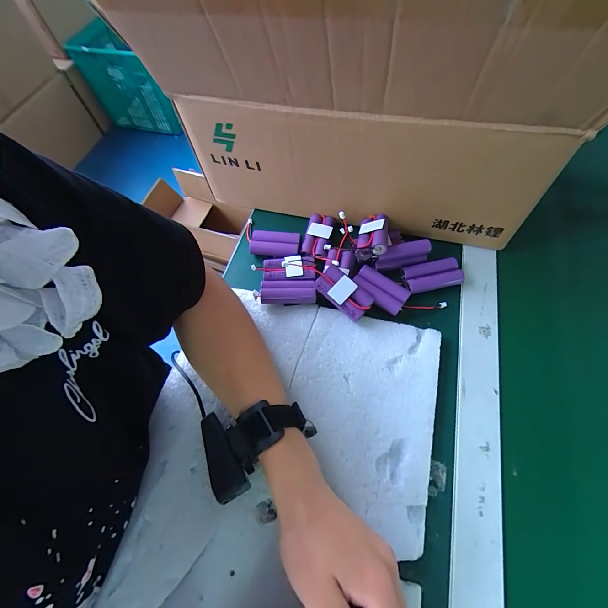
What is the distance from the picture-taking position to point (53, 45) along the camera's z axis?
4.479 feet

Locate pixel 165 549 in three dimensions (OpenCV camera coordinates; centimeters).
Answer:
(-11.4, 20.2, 25.2)

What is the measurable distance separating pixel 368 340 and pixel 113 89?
75.68 inches

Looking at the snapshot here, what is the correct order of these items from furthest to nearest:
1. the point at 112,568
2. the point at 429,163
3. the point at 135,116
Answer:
the point at 135,116, the point at 429,163, the point at 112,568

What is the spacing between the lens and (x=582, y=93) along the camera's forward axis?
22.1cm

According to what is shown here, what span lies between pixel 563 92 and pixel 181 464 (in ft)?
1.43

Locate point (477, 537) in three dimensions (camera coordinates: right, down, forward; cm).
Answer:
(14.9, 20.2, 26.4)

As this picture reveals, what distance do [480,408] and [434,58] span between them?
31.1 centimetres

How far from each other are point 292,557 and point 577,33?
38.4 cm

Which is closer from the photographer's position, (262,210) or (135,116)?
(262,210)

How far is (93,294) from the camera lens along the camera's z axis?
17.5cm

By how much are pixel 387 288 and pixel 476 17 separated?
23.5cm

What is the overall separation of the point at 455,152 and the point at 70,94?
75.35 inches

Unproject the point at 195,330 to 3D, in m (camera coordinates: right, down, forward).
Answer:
(-0.103, 0.025, 0.292)

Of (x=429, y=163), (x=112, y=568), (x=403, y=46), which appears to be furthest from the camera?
(x=429, y=163)

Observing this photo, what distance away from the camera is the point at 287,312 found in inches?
14.41

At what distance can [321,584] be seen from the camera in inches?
7.65

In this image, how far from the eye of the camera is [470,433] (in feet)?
0.99

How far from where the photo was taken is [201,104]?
32.6 cm

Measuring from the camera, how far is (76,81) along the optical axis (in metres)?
1.45

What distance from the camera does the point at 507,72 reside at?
8.59 inches

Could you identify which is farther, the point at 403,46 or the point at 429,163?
the point at 429,163

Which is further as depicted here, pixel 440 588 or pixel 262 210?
pixel 262 210
